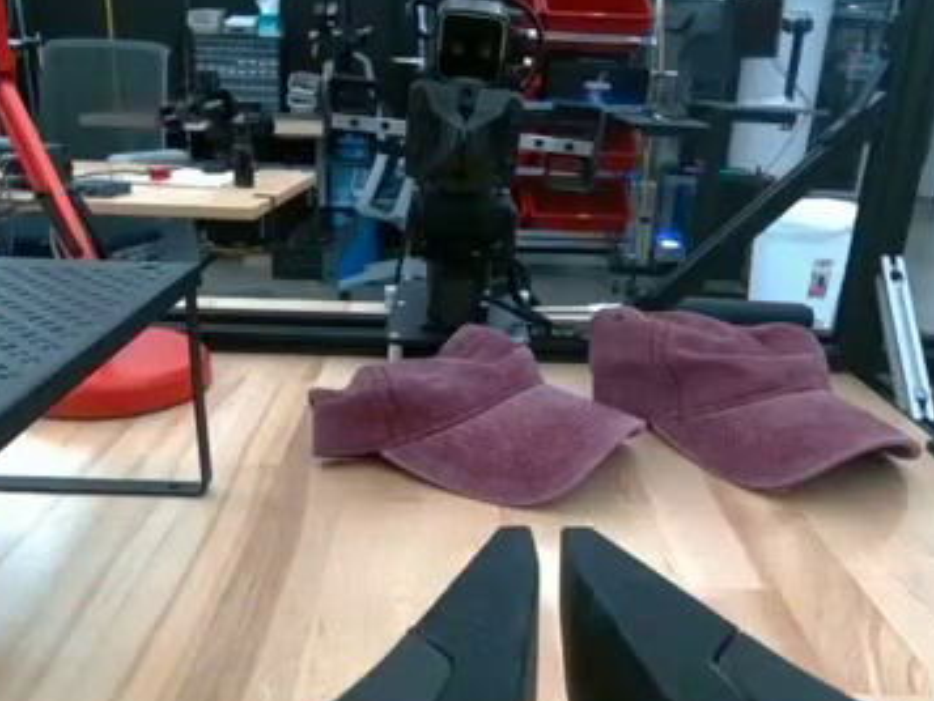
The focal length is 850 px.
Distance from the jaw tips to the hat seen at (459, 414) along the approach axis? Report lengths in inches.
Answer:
16.0 inches
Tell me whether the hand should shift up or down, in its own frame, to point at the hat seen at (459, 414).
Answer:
down
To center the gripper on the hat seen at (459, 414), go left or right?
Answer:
left
